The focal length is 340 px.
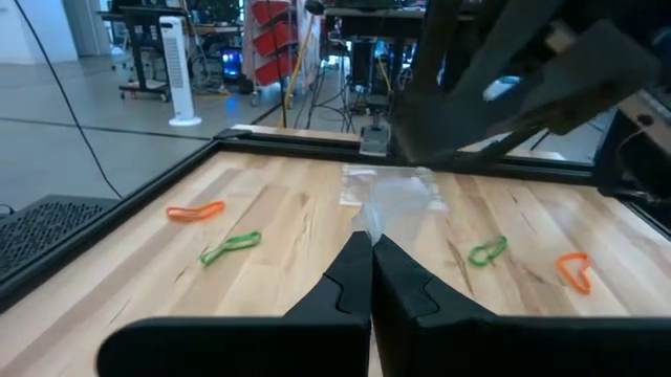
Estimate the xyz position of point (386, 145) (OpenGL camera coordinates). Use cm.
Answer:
(9.6, 9.4, -68.0)

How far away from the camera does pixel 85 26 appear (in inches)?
188.46

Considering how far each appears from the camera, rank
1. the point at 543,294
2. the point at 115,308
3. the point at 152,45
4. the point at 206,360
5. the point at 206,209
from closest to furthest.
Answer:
1. the point at 206,360
2. the point at 115,308
3. the point at 543,294
4. the point at 206,209
5. the point at 152,45

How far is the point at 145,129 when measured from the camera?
3105 mm

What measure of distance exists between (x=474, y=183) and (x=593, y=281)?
0.823 feet

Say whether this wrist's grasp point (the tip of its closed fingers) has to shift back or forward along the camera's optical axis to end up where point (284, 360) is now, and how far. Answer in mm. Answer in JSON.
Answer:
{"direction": "back", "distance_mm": 74}

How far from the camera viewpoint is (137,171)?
7.620 ft

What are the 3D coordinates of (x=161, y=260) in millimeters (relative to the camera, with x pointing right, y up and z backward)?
(-198, -77, -379)

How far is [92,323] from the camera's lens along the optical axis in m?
0.298

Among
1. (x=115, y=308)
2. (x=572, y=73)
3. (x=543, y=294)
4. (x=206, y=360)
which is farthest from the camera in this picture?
(x=543, y=294)

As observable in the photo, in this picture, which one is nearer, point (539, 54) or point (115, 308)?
point (539, 54)

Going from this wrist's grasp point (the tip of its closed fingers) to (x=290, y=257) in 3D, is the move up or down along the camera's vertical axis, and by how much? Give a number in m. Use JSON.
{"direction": "down", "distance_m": 0.057}

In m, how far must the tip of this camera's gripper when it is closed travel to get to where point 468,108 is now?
0.075

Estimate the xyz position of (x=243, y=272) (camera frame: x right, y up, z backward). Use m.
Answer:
(-0.102, -0.088, -0.367)

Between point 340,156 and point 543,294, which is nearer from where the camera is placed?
point 543,294

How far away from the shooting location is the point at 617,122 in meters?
0.561

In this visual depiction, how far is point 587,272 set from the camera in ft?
1.287

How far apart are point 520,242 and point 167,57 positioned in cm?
342.7

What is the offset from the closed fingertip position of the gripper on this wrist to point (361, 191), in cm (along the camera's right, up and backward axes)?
(2.7, 2.0, -43.9)

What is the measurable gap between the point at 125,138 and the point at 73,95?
195.4 centimetres

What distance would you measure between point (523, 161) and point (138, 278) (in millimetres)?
661

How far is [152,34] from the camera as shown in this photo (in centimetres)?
374.2

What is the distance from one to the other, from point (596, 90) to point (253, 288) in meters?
0.317

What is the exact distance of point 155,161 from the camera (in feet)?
8.092

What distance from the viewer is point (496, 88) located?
0.472 ft

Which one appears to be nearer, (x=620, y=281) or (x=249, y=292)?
(x=249, y=292)

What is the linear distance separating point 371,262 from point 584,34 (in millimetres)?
125
